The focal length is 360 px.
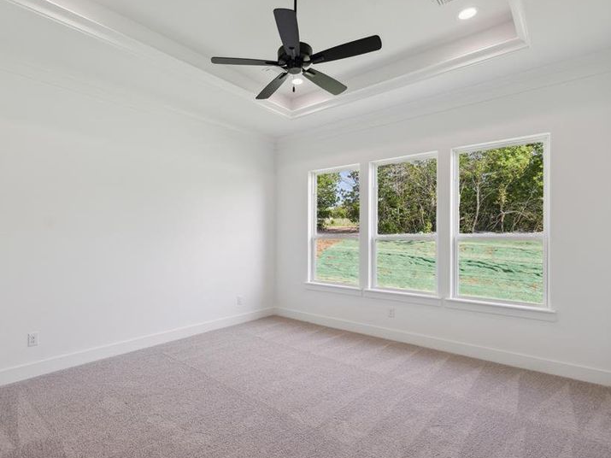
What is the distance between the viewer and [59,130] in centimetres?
319

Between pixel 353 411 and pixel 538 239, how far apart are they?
8.07ft

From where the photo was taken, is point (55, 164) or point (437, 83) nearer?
point (55, 164)

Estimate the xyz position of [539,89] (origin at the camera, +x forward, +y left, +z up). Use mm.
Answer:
(3592, -2187, 1315)

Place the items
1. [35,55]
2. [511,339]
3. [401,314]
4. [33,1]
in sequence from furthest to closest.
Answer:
[401,314], [511,339], [35,55], [33,1]

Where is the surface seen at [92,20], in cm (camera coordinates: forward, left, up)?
(261, 163, 159)

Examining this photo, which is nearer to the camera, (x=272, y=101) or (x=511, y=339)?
(x=511, y=339)

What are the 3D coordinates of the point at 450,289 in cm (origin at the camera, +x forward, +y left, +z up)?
(407, -158, -67)

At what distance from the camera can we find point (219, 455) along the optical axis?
80.4 inches

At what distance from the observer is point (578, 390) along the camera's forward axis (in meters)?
3.14

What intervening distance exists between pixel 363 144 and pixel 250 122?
5.06 feet

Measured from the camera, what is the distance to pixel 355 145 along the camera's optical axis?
481 centimetres

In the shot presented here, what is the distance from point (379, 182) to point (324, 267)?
144cm

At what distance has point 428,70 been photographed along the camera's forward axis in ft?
11.7

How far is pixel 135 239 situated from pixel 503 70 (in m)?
4.06

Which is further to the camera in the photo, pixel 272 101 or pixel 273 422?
pixel 272 101

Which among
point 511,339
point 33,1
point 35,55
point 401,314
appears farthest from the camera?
point 401,314

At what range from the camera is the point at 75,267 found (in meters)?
3.31

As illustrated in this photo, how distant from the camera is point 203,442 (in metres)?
2.16

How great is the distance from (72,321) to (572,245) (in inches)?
186

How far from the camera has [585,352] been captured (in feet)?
11.0

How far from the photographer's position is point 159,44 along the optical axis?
3.07 meters

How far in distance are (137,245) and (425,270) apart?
3314 mm
